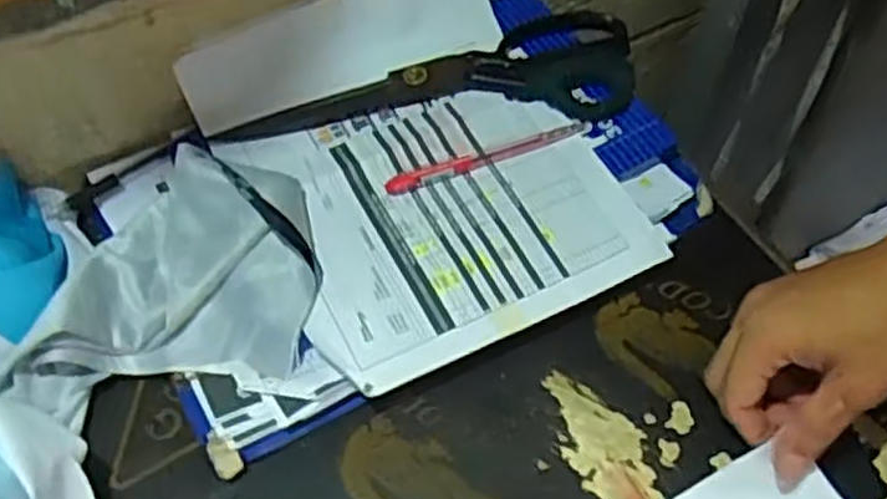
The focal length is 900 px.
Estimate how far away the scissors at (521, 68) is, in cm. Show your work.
Opposite edges: (219, 132), (626, 110)
True size across the view ≈ 27.7 cm
Apparent size = √((626 − 219)² + (132 − 110)²) = 408 px
Distance = focal length × true size ÷ apparent size = 900 × 27.7 ÷ 408 = 61.1 cm
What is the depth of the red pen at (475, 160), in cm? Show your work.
Opposite edges: (385, 189), (577, 128)
True size across the view ≈ 12.9 cm
Apparent size = √((577 − 385)² + (189 − 128)²) = 201 px
Distance = focal length × true size ÷ apparent size = 900 × 12.9 ÷ 201 = 57.8 cm
